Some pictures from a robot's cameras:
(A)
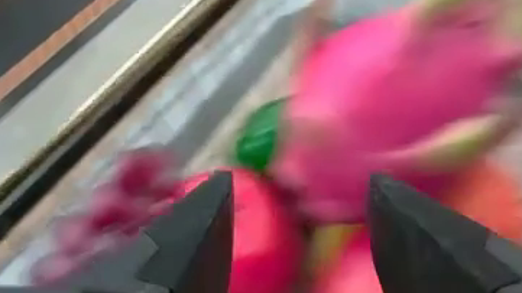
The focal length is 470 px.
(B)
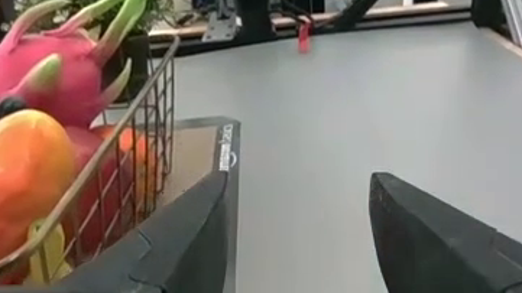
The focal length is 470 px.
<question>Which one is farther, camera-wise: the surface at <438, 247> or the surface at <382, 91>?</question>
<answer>The surface at <382, 91></answer>
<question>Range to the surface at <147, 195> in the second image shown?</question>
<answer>About 12.1 in</answer>
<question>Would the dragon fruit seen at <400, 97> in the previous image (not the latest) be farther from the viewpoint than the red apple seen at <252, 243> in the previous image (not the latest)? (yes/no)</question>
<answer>No</answer>
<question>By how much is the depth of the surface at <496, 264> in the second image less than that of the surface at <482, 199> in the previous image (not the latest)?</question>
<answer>6.4 in</answer>
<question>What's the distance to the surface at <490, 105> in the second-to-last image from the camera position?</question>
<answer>About 7.5 in</answer>
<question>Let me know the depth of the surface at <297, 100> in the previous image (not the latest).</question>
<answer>About 8.3 in</answer>
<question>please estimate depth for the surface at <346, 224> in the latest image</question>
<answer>About 11.4 in</answer>
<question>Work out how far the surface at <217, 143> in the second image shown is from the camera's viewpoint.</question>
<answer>About 15.0 in</answer>
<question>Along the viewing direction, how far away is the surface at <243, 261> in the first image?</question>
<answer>About 8.7 in</answer>
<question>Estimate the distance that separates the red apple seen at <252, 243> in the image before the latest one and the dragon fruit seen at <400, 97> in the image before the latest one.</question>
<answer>About 3.8 in</answer>
